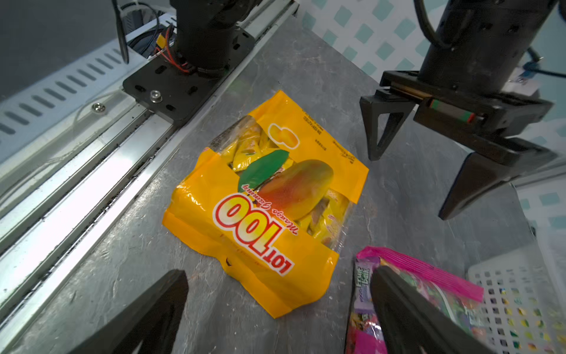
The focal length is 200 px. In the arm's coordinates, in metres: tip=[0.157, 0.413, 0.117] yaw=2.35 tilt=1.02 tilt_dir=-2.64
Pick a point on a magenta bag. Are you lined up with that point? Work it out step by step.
Magenta bag: at (452, 294)
Going straight down, the gripper lands at: (231, 285)
Error right in the image ≈ 0.272 m
Error up in the image ≈ -0.005 m
Image right, in the arm's axes = (cos(yaw), sin(yaw)) = (cos(2.35), sin(2.35)) = (-0.703, 0.711)
Image up, in the arm's axes = (-sin(yaw), cos(yaw)) = (-0.711, -0.703)
Move = error right · image right + error up · image up = 0.272 · (-0.703, 0.711) + (-0.005) · (-0.711, -0.703) = (-0.188, 0.197) m
New position = tip + move = (0.157, 0.413) + (-0.188, 0.197) = (-0.031, 0.610) m
Distance to move = √((-0.188)² + 0.197²) = 0.272 m
Lined up (within 0.02 m)? 0.272 ≥ 0.02, so no
